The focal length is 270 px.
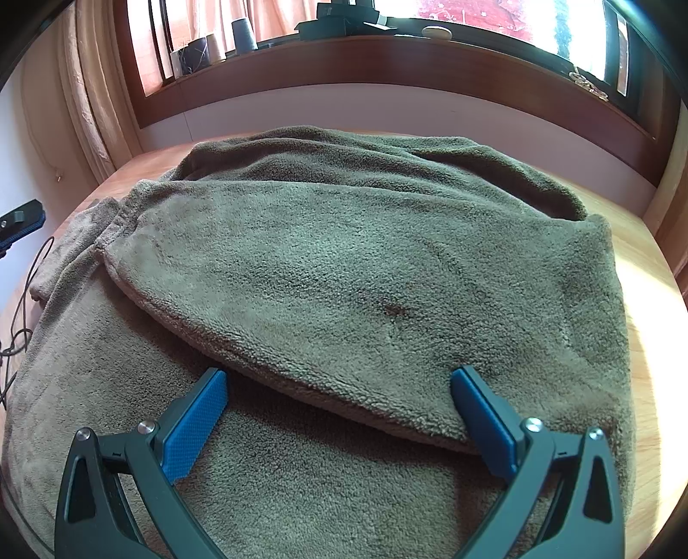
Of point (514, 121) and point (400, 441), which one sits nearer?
point (400, 441)

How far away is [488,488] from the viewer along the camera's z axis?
0.246ft

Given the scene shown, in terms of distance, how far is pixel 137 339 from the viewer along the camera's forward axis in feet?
0.434

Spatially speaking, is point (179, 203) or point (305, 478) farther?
point (179, 203)

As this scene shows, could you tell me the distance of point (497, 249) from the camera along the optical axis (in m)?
0.136

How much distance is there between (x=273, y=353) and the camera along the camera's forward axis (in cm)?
10.4

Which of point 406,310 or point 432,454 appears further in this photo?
point 406,310

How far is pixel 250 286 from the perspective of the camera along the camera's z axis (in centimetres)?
13.2

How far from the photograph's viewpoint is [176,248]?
158 mm

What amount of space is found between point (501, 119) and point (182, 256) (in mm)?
539

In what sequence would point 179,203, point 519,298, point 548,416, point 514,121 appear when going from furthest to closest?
point 514,121
point 179,203
point 519,298
point 548,416

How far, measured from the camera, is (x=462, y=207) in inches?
6.25

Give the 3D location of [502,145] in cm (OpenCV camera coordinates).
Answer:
(31.4, -28.6, 37.8)

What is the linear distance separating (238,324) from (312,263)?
0.163ft

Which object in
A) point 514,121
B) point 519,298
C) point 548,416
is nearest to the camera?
point 548,416

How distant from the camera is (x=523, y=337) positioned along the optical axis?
0.338 ft

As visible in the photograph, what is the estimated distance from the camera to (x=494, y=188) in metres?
0.186

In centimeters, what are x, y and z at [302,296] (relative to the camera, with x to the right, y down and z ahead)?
(-1.8, 0.2, 12.7)

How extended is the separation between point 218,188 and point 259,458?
0.204m

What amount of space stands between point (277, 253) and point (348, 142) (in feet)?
0.550

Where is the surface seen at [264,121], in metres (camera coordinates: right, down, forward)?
(-0.178, -0.406, 0.513)

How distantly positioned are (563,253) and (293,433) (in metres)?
0.184

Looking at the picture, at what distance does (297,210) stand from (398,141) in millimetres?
154
